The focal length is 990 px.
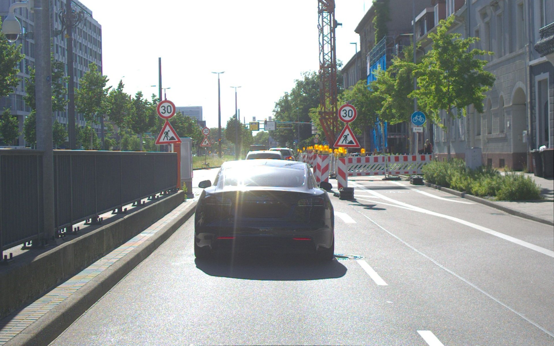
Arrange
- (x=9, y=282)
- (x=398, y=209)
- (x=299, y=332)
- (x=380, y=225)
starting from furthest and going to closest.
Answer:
1. (x=398, y=209)
2. (x=380, y=225)
3. (x=299, y=332)
4. (x=9, y=282)

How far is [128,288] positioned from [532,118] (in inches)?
1412

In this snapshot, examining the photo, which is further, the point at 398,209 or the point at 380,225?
the point at 398,209

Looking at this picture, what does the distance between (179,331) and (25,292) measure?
135 centimetres

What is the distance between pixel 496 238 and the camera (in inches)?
729

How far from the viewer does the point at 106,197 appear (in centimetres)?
1387

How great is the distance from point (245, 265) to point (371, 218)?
32.5 feet

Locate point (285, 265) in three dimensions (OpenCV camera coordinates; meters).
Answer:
(0.15, 1.32, 13.69)

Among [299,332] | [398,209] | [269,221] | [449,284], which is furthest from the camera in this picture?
[398,209]

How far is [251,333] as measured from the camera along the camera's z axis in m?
8.48

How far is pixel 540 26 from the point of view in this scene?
40587 mm

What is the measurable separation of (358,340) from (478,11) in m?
47.9

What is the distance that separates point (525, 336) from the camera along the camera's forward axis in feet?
28.5

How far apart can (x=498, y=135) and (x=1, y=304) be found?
142 ft

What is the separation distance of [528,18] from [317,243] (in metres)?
33.1

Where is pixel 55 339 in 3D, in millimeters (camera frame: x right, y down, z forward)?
(-1720, 1323, 7743)

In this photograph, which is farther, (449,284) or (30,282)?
(449,284)

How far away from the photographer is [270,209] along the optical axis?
13.0 metres

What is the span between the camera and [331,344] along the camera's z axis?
805 centimetres

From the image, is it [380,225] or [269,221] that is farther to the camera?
[380,225]

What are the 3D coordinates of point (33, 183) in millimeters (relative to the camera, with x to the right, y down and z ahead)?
(-2364, 137, 9683)

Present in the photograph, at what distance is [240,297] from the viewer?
34.7ft

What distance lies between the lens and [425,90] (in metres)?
47.5
